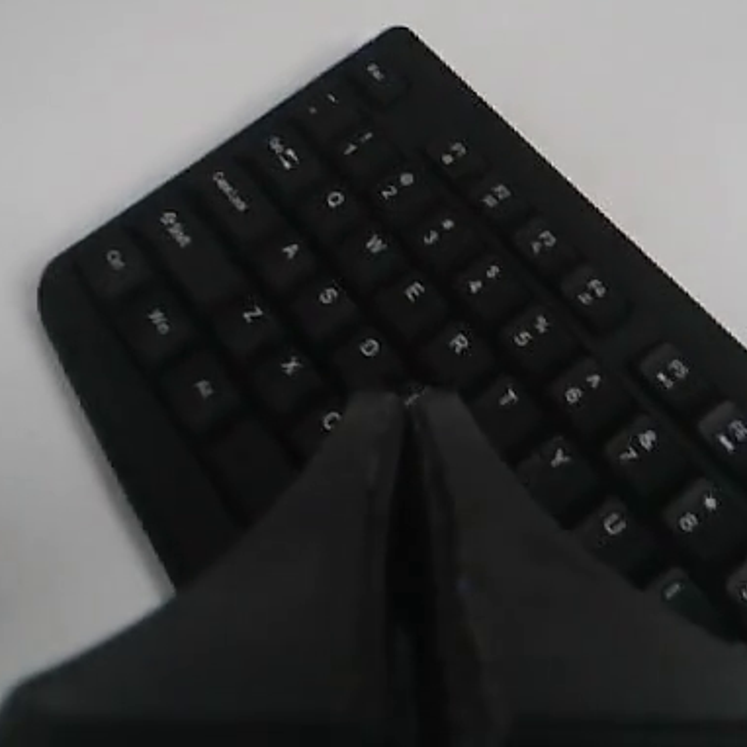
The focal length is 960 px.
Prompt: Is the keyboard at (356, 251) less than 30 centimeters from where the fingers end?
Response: yes

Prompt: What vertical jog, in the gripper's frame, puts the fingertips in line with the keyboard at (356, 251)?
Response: down 2.1 centimeters

